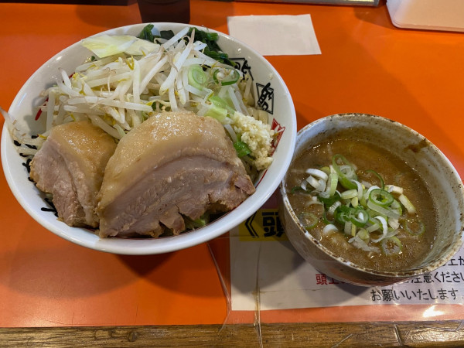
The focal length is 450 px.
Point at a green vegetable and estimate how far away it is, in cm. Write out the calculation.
Pixel: (211, 46)
Endpoints: (192, 28), (232, 66)
Apparent size = √((232 - 192)² + (66 - 28)²) = 55 px
Physical size ≈ 4.3 cm
Depth = focal length · physical size / apparent size = 450 · 4.3 / 55 = 35.2 cm
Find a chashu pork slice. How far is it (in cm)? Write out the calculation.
Pixel: (169, 176)
Endpoints: (97, 210), (233, 147)
Apparent size = √((233 - 97)² + (210 - 147)²) = 150 px
Physical size ≈ 9.2 cm
Depth = focal length · physical size / apparent size = 450 · 9.2 / 150 = 27.6 cm
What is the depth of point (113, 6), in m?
0.524
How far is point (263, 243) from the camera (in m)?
0.336
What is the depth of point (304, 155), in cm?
34.1
